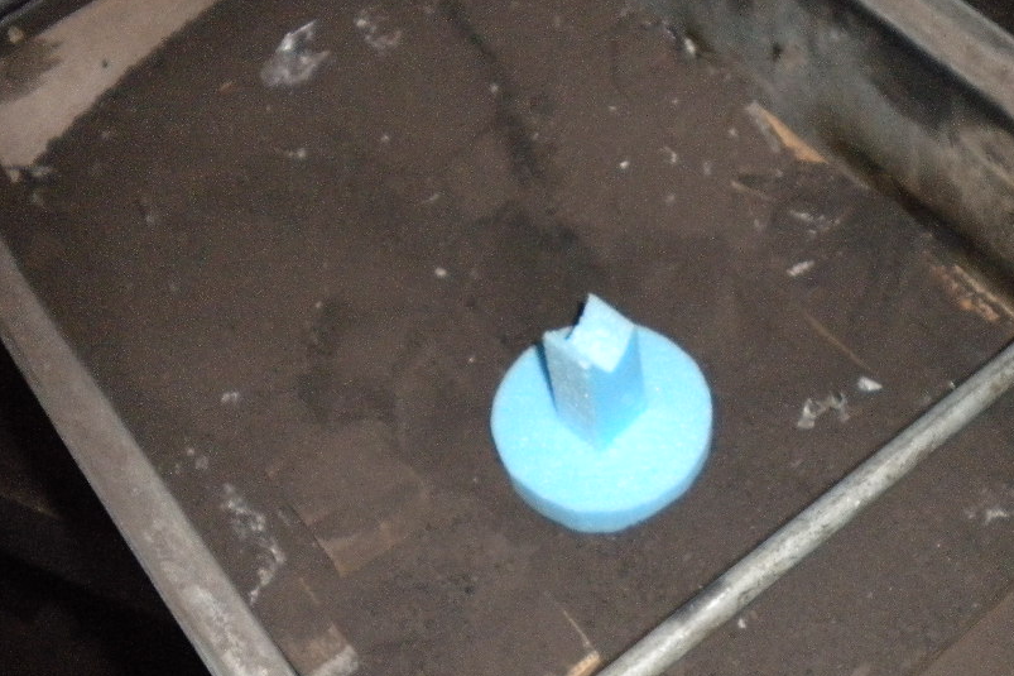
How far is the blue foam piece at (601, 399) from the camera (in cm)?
87.5
